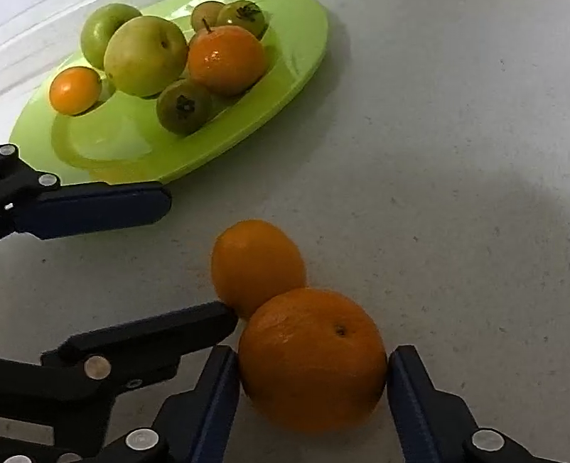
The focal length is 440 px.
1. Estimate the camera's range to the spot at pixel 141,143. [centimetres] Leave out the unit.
23.0
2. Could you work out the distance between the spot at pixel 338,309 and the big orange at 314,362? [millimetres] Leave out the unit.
18
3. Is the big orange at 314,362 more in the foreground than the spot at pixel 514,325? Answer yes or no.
yes
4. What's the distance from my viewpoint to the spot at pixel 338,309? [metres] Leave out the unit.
0.114
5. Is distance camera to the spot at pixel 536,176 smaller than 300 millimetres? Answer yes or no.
yes
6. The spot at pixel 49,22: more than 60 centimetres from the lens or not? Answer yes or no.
no
